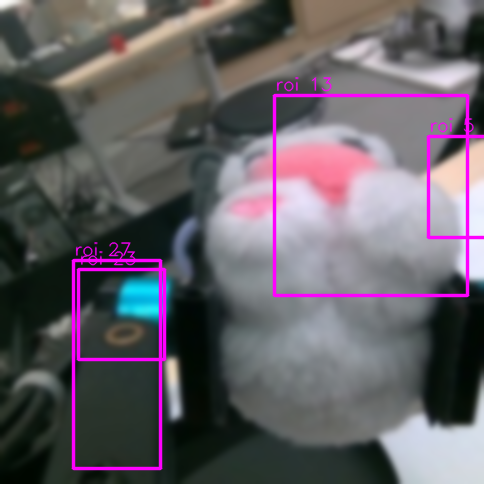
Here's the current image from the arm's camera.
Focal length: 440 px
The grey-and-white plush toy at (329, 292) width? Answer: 3.8 cm
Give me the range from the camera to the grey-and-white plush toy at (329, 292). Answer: 7.4 cm
